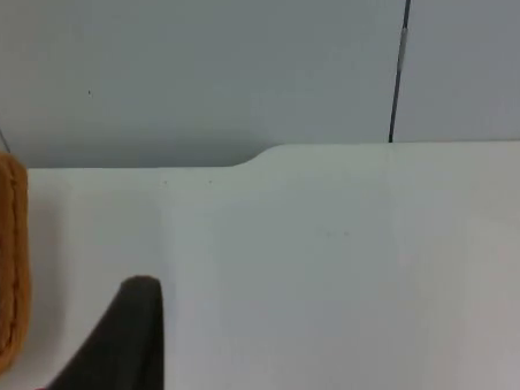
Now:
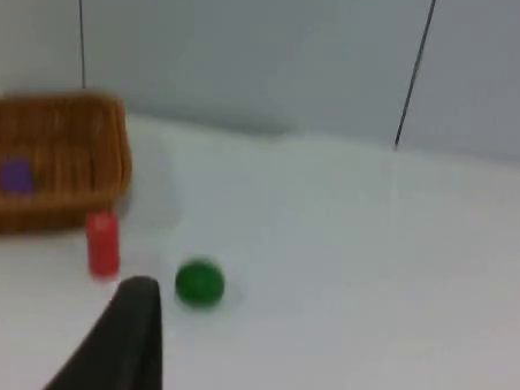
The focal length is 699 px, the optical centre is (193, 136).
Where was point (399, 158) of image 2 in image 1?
[395, 155]
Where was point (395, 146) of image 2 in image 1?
[389, 142]
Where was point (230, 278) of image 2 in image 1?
out of view
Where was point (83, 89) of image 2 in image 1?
[2, 139]
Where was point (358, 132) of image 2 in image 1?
[340, 131]
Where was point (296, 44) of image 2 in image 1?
[242, 54]
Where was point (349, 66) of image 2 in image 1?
[313, 67]
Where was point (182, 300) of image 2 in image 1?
out of view
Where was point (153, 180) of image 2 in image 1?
[104, 264]
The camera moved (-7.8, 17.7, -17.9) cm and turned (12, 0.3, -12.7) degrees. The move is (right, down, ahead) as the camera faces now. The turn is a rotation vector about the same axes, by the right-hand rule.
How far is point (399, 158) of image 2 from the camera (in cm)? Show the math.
Same point in image 1: (395, 155)
Lens distortion: small
Corrected for the turn = (395, 155) rotated by (-12, -0.3, 12.7) degrees = (372, 349)
Disparity in y = 349 - 158 = 191 px
Pixels from centre = 349 - 136 = 213 px
Depth = (focal length * move down - pixels from centre * move ahead) / disparity = (699 * 17.7 - 213 * (-17.9)) / 191 = (12372.3 - (-3812.7)) / 191 = 16185 / 191 = 84.7 cm
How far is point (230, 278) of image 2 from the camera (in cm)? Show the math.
Same point in image 1: out of view, so can't triangulate
Depth ~ 65.4 cm
